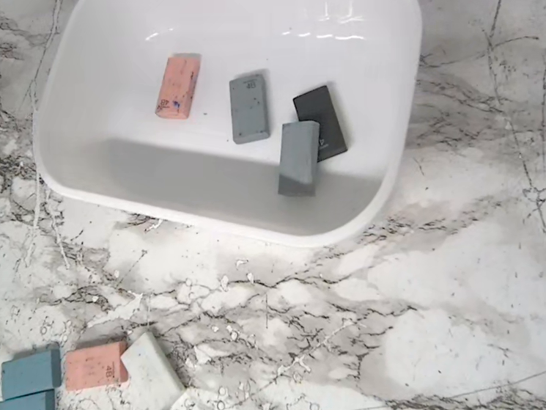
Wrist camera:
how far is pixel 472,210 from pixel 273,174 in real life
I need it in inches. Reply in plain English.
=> The direct distance between pixel 273,174 and pixel 472,210 works out to 5.1in.
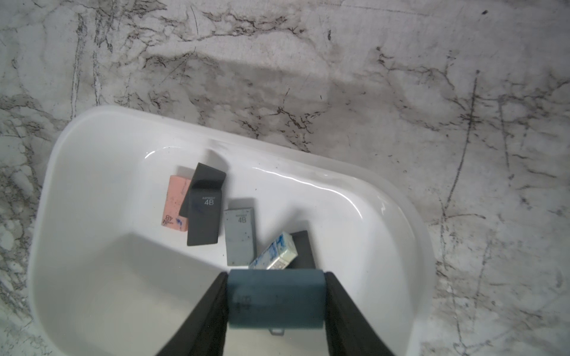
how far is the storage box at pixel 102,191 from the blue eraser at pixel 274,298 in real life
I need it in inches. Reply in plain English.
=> The direct distance between the blue eraser at pixel 274,298 and the storage box at pixel 102,191 works out to 7.0in.
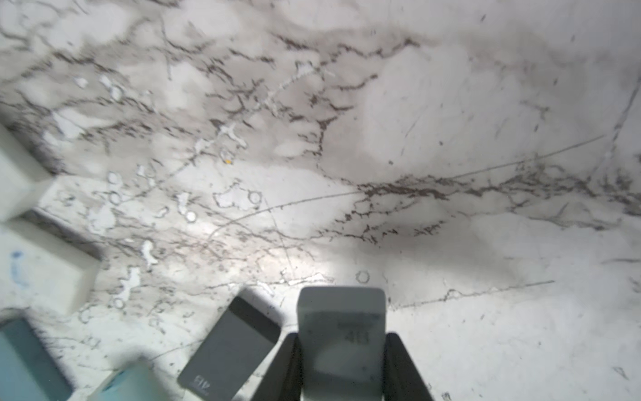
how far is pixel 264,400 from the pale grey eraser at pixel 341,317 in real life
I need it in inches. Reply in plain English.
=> The direct distance between the pale grey eraser at pixel 341,317 and pixel 264,400 works out to 1.0in.
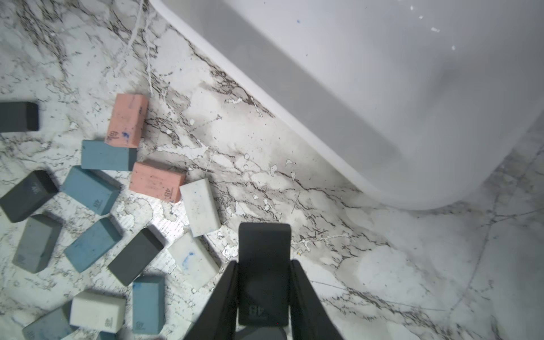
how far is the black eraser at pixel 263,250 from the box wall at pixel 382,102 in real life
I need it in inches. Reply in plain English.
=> The direct distance between the box wall at pixel 382,102 and the black eraser at pixel 263,250 works out to 6.2in.
